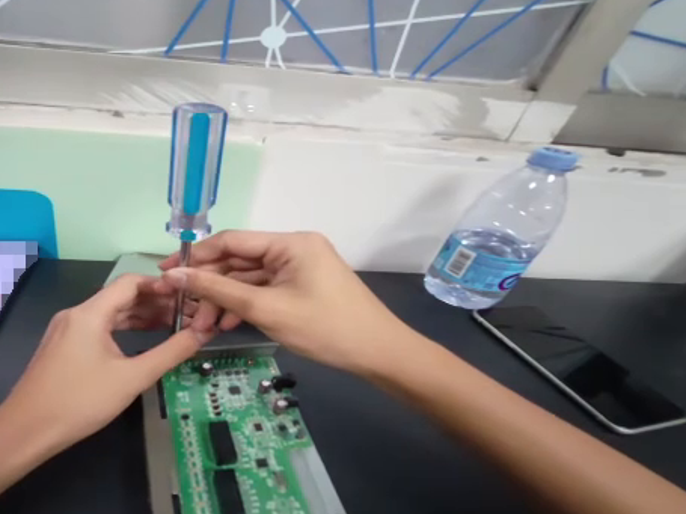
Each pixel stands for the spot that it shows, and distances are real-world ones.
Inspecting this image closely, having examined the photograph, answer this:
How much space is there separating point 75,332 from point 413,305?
14.09 inches

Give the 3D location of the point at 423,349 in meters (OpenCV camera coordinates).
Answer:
(0.034, 0.056, 0.248)

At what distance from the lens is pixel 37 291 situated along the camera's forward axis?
37.8 cm

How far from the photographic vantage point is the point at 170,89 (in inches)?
15.78

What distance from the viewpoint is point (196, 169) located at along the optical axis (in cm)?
19.7

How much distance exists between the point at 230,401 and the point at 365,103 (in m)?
0.374

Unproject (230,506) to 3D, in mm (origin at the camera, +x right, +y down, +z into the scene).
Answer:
(-59, 170, 252)

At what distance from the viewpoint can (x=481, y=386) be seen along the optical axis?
9.66 inches

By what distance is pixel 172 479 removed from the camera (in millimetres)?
240

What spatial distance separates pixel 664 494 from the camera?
24.6cm

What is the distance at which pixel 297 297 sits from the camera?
0.236 metres

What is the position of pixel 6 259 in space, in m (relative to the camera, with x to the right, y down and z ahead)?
(-0.302, 0.006, 0.370)

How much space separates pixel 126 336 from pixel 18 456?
12.4 cm

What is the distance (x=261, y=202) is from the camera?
449 millimetres

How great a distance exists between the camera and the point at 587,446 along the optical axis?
0.247 m
